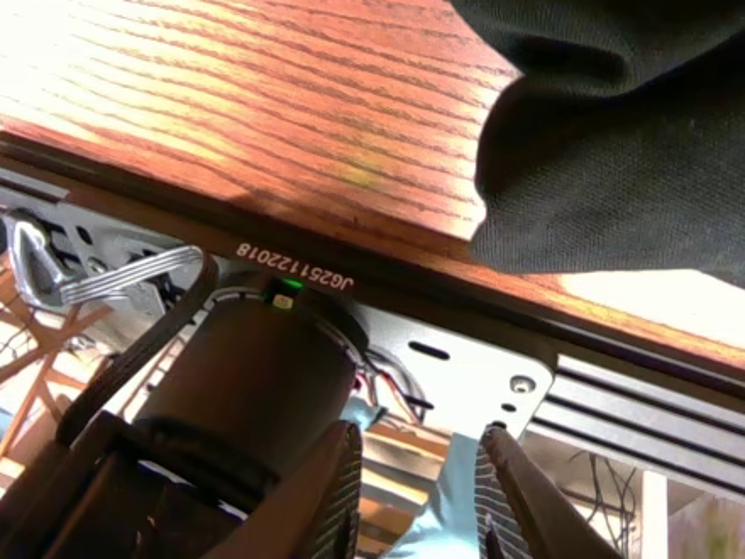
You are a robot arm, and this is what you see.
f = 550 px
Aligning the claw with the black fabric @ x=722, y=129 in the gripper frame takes 6.2 cm to the right and 4.6 cm up.
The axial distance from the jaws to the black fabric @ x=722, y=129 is 4.1 cm.
